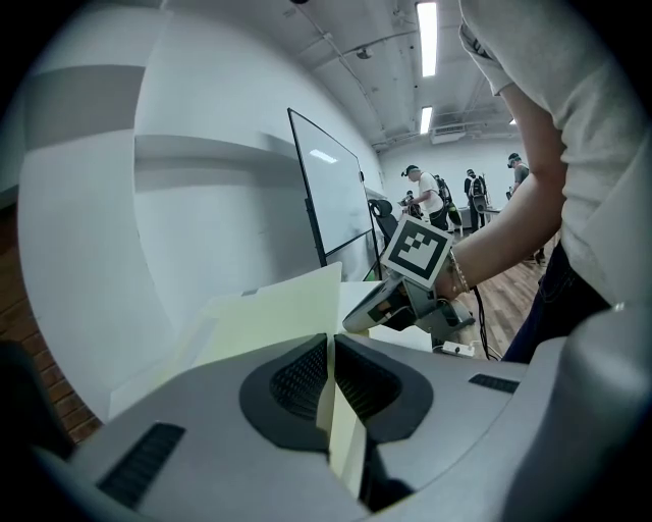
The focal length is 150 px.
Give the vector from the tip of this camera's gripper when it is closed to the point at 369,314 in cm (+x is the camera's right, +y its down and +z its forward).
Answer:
(4.9, 2.3, 8.9)

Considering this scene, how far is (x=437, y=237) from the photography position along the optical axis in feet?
0.469

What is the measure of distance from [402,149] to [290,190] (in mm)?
4922

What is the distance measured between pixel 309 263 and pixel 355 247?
1.012m

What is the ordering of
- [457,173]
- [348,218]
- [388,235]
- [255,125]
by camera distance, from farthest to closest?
[457,173] → [348,218] → [388,235] → [255,125]

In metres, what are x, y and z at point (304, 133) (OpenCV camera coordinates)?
(-0.140, -0.758, 0.767)

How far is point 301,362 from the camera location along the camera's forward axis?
7.4 cm

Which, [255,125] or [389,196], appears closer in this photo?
[255,125]

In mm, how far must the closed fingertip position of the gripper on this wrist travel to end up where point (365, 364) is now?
41

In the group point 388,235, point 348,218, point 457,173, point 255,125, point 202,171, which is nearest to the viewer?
point 202,171

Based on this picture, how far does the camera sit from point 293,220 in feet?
3.572

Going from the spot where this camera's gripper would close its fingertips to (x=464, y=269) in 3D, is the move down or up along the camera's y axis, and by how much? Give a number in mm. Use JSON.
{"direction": "up", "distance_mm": 40}

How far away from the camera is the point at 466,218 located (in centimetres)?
316.8

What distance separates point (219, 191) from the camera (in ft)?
2.073

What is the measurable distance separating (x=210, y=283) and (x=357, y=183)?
5.000ft

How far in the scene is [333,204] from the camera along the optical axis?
3.248ft

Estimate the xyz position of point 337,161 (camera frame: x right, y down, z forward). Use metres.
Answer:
(0.085, -0.799, 1.138)

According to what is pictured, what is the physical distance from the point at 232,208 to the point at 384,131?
14.877 feet

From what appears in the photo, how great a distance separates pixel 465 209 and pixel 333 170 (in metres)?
4.225

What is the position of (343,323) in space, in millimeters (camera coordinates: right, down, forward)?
(26, 104, 233)

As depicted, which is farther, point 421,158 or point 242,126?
point 421,158

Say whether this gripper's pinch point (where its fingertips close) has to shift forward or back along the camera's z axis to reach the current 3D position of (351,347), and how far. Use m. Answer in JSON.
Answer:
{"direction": "back", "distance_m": 0.026}

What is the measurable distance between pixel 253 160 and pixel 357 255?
1.676 metres

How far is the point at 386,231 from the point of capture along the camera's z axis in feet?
3.342

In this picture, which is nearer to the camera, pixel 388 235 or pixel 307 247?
pixel 388 235

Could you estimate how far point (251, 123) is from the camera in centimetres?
61.5

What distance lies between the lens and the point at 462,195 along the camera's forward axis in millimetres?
3384
